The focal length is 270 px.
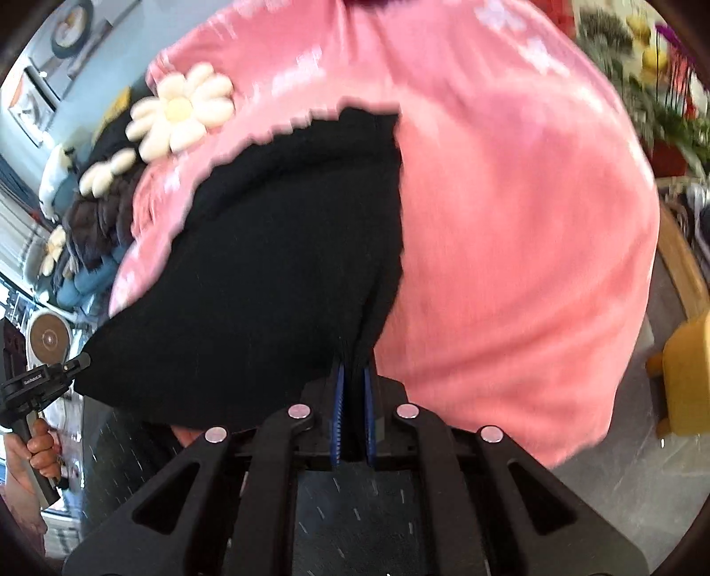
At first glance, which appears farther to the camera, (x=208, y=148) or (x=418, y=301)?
(x=208, y=148)

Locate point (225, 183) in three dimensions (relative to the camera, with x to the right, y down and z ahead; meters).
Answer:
(-0.160, -0.128, 0.289)

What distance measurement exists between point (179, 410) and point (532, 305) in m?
0.304

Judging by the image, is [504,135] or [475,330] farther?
[504,135]

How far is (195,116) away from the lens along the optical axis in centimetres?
80.4

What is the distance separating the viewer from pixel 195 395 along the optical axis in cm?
15.4

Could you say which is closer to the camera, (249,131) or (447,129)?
(447,129)

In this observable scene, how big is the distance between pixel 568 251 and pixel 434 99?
1.328 feet

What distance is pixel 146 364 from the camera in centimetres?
17.1

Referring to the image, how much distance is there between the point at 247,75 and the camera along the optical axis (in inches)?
31.74

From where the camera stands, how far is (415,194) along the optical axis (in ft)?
1.023

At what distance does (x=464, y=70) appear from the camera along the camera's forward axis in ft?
1.261

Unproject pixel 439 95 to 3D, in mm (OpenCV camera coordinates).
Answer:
(168, -391, 433)

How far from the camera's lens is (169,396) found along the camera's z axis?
156 mm

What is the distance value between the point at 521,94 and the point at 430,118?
0.176m

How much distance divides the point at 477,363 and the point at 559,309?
0.315ft

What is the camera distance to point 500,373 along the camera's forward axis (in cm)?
19.3
